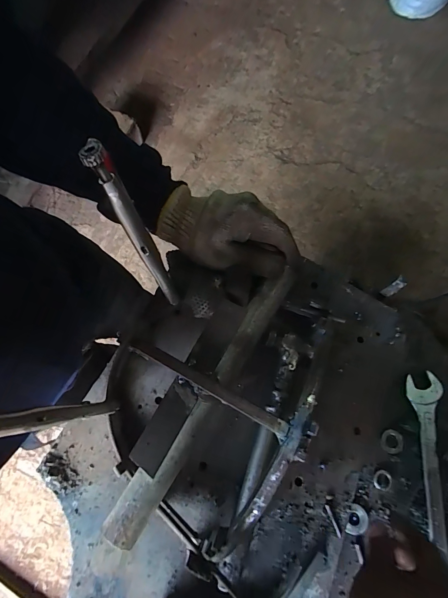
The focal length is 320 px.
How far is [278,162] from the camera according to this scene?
142.1 cm

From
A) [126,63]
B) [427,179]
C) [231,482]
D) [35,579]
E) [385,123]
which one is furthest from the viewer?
[126,63]

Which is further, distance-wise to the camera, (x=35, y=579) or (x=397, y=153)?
(x=397, y=153)

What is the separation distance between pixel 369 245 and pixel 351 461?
1.136 meters

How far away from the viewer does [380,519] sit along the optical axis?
1.065 feet

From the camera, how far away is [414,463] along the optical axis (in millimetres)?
338

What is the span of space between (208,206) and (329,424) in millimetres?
256

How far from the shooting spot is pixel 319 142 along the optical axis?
1461mm

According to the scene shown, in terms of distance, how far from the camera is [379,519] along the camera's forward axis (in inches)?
12.79

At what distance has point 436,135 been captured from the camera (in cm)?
147.2

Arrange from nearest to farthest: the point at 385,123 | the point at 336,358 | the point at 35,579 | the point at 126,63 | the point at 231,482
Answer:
the point at 231,482, the point at 336,358, the point at 35,579, the point at 385,123, the point at 126,63

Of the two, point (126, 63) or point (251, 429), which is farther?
point (126, 63)

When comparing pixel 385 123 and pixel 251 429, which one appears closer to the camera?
pixel 251 429

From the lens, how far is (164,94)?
5.096 feet

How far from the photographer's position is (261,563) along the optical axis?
0.298 meters

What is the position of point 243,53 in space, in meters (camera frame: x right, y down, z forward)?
(0.098, -1.241, 1.624)

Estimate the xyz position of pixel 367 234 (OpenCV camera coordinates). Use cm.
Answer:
(58.0, -26.0, 129.3)

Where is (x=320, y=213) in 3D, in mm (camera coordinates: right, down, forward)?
(404, -360, 1346)

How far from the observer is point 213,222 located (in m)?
0.307

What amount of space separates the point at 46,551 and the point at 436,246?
1.759m

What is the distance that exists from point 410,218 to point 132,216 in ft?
4.499

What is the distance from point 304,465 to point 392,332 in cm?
17.3

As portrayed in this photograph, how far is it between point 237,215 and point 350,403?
23.1 cm
